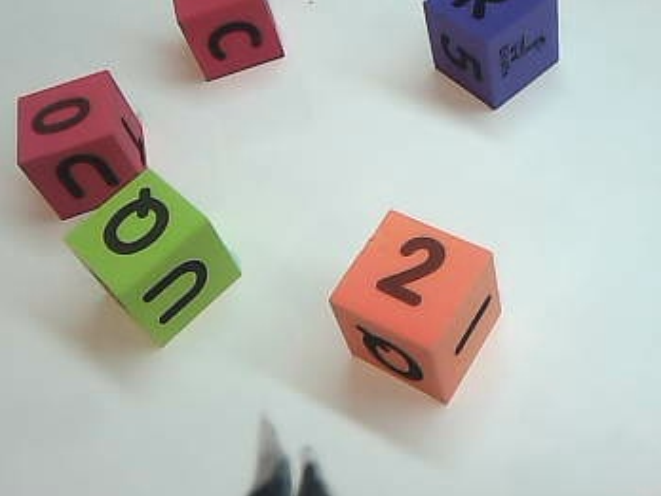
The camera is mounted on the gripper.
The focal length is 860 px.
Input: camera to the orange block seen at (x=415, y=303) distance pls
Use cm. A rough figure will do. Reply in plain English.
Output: The camera is 35 cm from the orange block seen at (x=415, y=303).
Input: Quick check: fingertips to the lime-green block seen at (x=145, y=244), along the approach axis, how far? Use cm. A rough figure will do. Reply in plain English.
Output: 25 cm ahead.
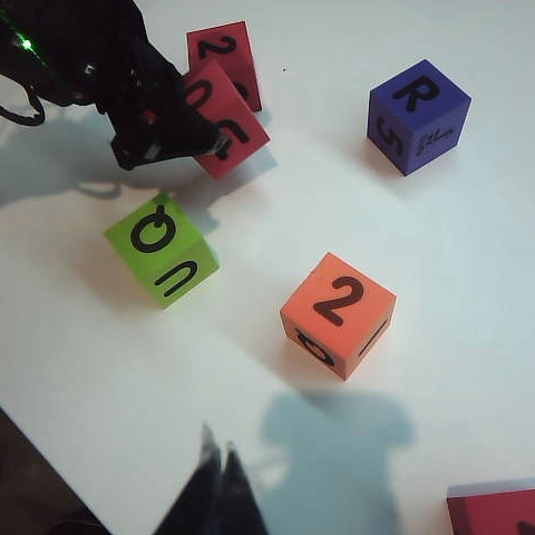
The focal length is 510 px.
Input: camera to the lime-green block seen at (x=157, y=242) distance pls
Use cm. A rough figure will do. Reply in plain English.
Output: The camera is 34 cm from the lime-green block seen at (x=157, y=242).
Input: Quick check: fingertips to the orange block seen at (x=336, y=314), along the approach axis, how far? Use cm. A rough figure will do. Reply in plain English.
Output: 18 cm ahead.
